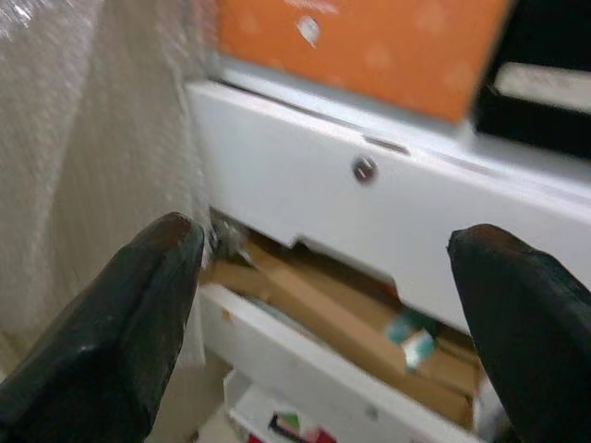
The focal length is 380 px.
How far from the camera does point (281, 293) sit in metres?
0.483

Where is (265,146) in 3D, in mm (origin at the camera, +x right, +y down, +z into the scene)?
(-28, -66, 337)

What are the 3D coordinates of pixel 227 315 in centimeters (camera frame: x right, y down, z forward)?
(-9.0, 12.6, 48.8)

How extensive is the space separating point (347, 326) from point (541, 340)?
0.394 meters

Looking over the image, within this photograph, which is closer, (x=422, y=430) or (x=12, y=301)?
(x=12, y=301)

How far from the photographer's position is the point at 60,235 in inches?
11.36

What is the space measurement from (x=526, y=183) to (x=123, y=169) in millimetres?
304

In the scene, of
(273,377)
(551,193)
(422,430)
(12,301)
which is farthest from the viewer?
(273,377)

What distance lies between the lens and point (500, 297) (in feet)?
0.256

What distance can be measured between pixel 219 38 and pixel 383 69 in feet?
0.508

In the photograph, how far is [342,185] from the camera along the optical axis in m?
0.317

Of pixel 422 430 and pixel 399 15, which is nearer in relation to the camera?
pixel 399 15

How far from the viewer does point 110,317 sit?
5.8 cm

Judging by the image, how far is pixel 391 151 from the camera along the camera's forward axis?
28.0 cm

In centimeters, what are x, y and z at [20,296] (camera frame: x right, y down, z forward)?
(-22.1, 6.2, 29.8)

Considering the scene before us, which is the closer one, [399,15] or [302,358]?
[399,15]

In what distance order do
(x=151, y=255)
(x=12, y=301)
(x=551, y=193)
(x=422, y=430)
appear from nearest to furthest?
(x=151, y=255) < (x=551, y=193) < (x=12, y=301) < (x=422, y=430)

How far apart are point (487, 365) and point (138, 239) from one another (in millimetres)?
82

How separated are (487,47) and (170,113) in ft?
0.823

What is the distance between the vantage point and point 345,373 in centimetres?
44.0

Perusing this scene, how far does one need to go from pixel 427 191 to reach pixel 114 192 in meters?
0.254

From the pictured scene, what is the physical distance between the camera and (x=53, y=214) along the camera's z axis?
0.272 m

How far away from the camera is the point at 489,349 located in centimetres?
8.3
